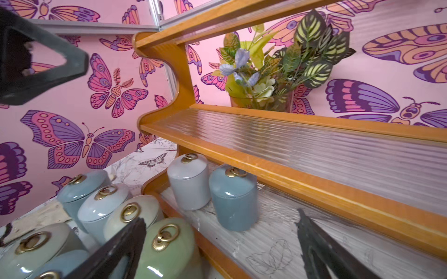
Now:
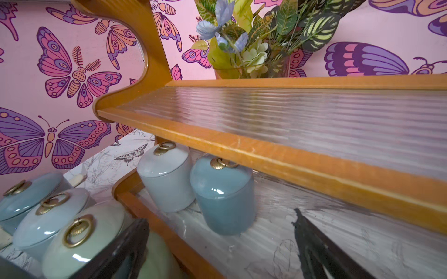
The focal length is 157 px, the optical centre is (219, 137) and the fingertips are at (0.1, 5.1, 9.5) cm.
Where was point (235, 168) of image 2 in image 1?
[244, 177]
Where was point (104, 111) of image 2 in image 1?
[146, 127]
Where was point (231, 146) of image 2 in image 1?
[243, 160]
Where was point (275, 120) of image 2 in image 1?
[278, 146]
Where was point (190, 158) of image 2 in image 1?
[207, 168]
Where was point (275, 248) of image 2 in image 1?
[272, 245]
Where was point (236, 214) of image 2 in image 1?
[242, 213]
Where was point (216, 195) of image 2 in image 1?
[228, 196]
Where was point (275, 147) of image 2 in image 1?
[279, 166]
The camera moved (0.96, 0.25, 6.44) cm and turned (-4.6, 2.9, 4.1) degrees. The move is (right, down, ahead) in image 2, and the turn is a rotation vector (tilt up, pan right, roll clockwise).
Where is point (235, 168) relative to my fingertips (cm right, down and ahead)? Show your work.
In image 1: (244, 177)
Lens distortion: small
Without the rotation = (244, 177) rotated by (4.6, -2.9, -4.1) degrees = (238, 162)
Disparity in y = 162 - 168 = -6 px, too small to triangulate
Depth by eye ≈ 17.1 cm
Right of the camera ≈ 1.8 cm
Down from the camera ≈ 3.2 cm
From the fingertips = (right, down, depth) - fingertips = (1.8, 3.2, 17.1) - (0.1, 5.1, 9.5) = (1.7, -1.9, 7.6) cm
Would the fingertips close on that exact spot? no
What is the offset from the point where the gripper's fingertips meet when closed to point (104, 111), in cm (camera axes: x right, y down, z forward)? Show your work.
In image 1: (146, 127)
Lens distortion: small
Without the rotation = (146, 127) rotated by (4.6, -2.9, -4.1) degrees = (135, 120)
Disparity in x = 135 - 104 = 31 px
Pixels from centre = 135 - 219 = -84 px
Depth = (focal length × move right - pixels from centre × move ahead) / disparity = (157 × 0.96 - (-84) × 6.44) / 31 = (150.72 - (-540.96)) / 31 = 691.68 / 31 = 22.3 cm
Right of the camera ≈ -16.4 cm
Down from the camera ≈ -3.4 cm
From the fingertips = (right, down, depth) - fingertips = (-16.4, -3.4, 22.3) - (0.1, 5.1, 9.5) = (-16.5, -8.5, 12.8) cm
Would the fingertips close on that exact spot? no
